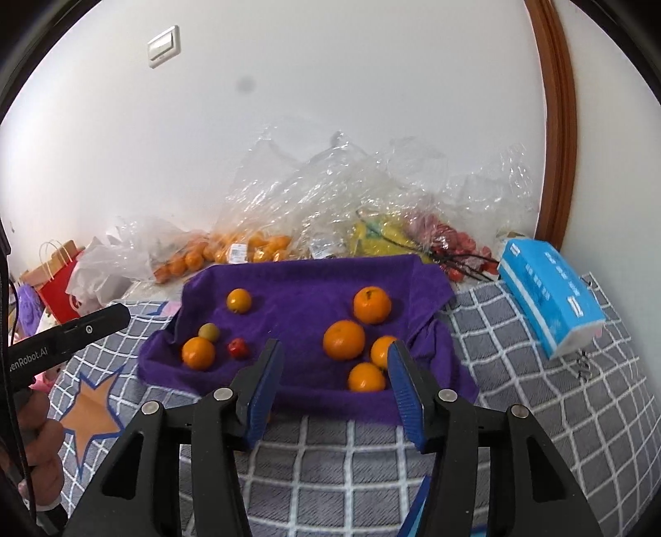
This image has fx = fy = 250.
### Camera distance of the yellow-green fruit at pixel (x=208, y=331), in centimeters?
28.1 cm.

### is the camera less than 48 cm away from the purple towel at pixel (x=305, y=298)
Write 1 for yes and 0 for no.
1

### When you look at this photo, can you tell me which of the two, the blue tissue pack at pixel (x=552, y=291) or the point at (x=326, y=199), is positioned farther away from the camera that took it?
The point at (x=326, y=199).

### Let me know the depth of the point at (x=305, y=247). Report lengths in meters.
0.393 m.

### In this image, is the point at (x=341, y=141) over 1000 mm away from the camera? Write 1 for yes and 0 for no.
0

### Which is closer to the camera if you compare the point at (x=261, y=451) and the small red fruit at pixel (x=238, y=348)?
The point at (x=261, y=451).

